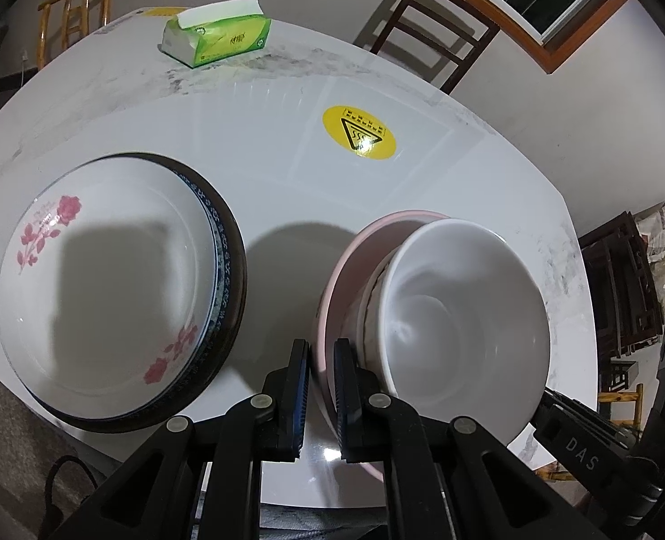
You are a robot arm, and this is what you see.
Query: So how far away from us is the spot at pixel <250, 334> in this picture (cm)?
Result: Approximately 17.8 cm.
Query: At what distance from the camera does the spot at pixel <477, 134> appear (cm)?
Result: Approximately 46.5 cm.
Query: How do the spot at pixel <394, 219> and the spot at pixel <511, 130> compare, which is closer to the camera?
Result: The spot at pixel <394, 219>.
